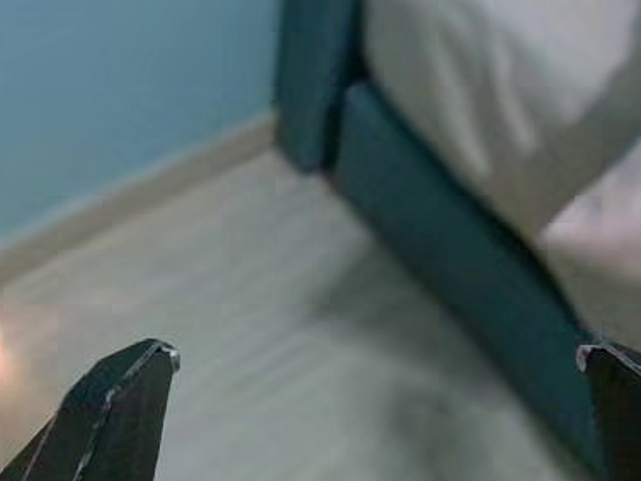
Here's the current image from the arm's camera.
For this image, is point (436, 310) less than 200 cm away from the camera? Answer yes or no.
Yes.
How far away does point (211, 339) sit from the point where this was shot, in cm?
87 cm.
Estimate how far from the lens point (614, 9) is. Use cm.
62 cm.
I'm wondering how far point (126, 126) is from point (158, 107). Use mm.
46 mm.
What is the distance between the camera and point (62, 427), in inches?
3 in.
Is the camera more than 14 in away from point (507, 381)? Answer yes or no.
Yes.
